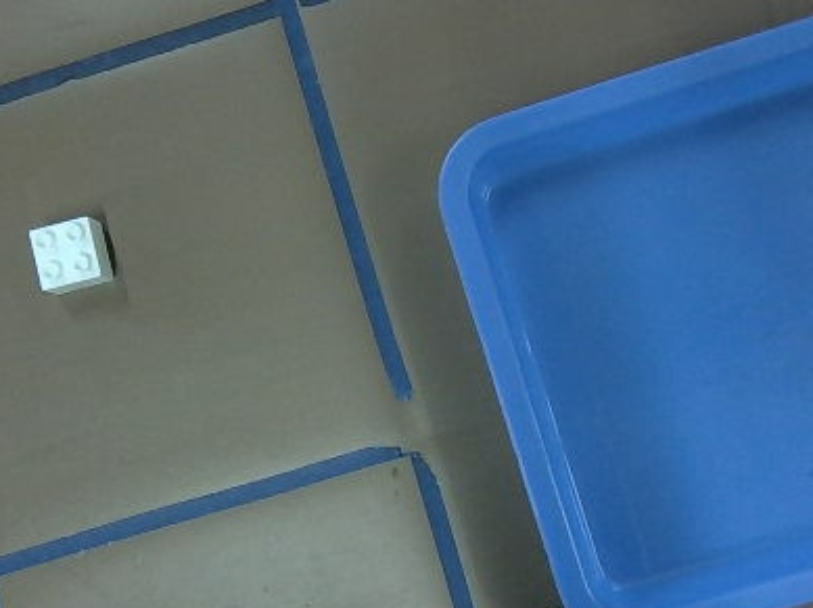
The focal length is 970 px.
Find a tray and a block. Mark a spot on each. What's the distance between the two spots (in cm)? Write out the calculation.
Tray: pixel (759, 262), depth ≈ 49.1 cm
Block: pixel (72, 258), depth ≈ 49.5 cm
Difference across the image ≈ 35.0 cm
Depth difference = 49.5 − 49.1 = 0.4 cm
Total distance = √(difference across the image² + depth difference²) = √(35.0² + 0.4²) = 35.0 cm
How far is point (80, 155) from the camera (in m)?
0.52
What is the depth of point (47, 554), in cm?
51.2
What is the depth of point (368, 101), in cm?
50.7
